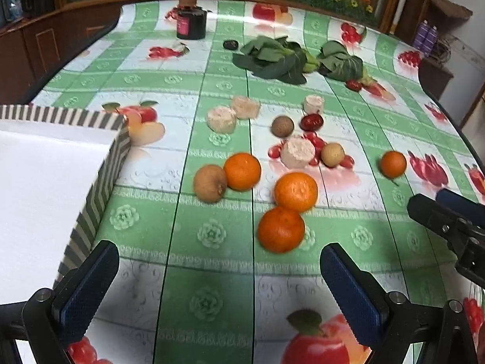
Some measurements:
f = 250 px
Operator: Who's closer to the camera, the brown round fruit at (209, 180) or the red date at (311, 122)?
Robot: the brown round fruit
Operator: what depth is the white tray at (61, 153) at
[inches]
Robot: 7.7 in
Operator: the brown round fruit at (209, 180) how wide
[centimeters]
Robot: 2.4 cm
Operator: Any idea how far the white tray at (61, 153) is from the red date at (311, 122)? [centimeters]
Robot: 25.4 cm
